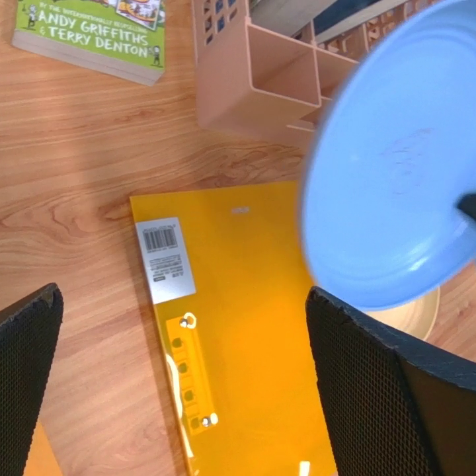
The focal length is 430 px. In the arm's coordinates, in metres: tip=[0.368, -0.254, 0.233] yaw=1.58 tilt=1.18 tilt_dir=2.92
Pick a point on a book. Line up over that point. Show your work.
Book: pixel (93, 30)
Going straight down, the gripper lands at: (50, 324)
Offset right in the image ~ 0.009 m
Offset up in the image ~ 0.248 m
Image right, in the arm's axes = (cos(yaw), sin(yaw)) = (cos(1.58), sin(1.58)) = (-0.009, 1.000)
Image up, in the arm's axes = (-sin(yaw), cos(yaw)) = (-1.000, -0.009)
Move = offset right * image right + offset up * image up = 0.009 * (-0.009, 1.000) + 0.248 * (-1.000, -0.009) = (-0.248, 0.007) m
New position = tip + move = (0.368, -0.254) + (-0.248, 0.007) = (0.120, -0.247) m
Distance to move = sqrt((-0.248)**2 + 0.007**2) = 0.248 m
Lined up before the move (within 0.02 m)? 0.248 >= 0.02, so no
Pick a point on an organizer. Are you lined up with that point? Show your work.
Organizer: pixel (253, 89)
Going straight down, the gripper lands at: (50, 324)
Offset right in the image ~ 0.133 m
Offset up in the image ~ 0.196 m
Image right, in the arm's axes = (cos(yaw), sin(yaw)) = (cos(1.58), sin(1.58)) = (-0.009, 1.000)
Image up, in the arm's axes = (-sin(yaw), cos(yaw)) = (-1.000, -0.009)
Move = offset right * image right + offset up * image up = 0.133 * (-0.009, 1.000) + 0.196 * (-1.000, -0.009) = (-0.197, 0.131) m
New position = tip + move = (0.368, -0.254) + (-0.197, 0.131) = (0.171, -0.123) m
Distance to move = sqrt((-0.197)**2 + 0.131**2) = 0.237 m
Lined up (within 0.02 m)? 0.237 >= 0.02, so no
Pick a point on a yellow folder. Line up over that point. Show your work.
Yellow folder: pixel (253, 326)
Going straight down, the gripper lands at: (50, 324)
Offset right in the image ~ 0.196 m
Offset up in the image ~ 0.004 m
Image right, in the arm's axes = (cos(yaw), sin(yaw)) = (cos(1.58), sin(1.58)) = (-0.009, 1.000)
Image up, in the arm's axes = (-sin(yaw), cos(yaw)) = (-1.000, -0.009)
Move = offset right * image right + offset up * image up = 0.196 * (-0.009, 1.000) + 0.004 * (-1.000, -0.009) = (-0.006, 0.196) m
New position = tip + move = (0.368, -0.254) + (-0.006, 0.196) = (0.362, -0.058) m
Distance to move = sqrt((-0.006)**2 + 0.196**2) = 0.196 m
Lined up before the move (within 0.02 m)? 0.196 >= 0.02, so no
